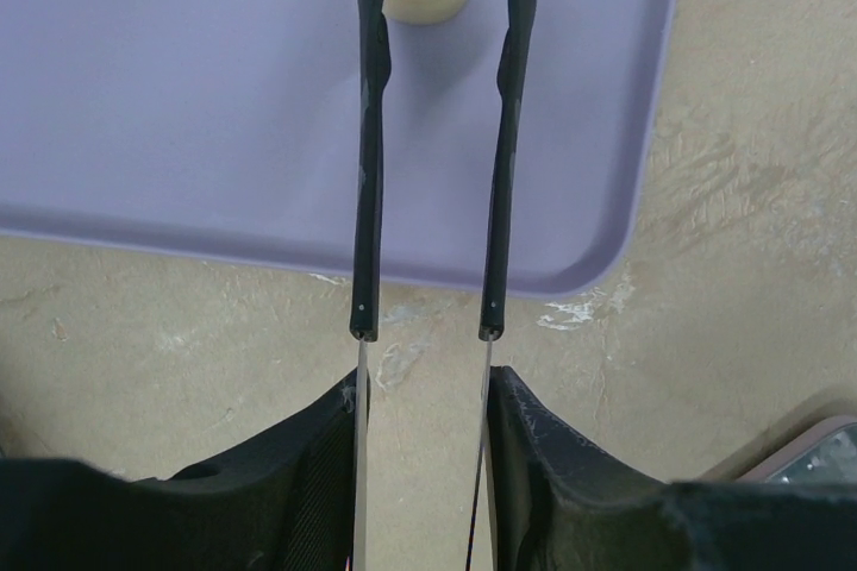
Operator check: the purple tray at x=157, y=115 left or right of TCP? Answer in a sentence.

Compared with the jaws, the purple tray is off to the left.

please estimate depth for the purple tray
In inches, please. Answer in a sentence.

The distance between the camera and the purple tray comes out to 7.5 in.

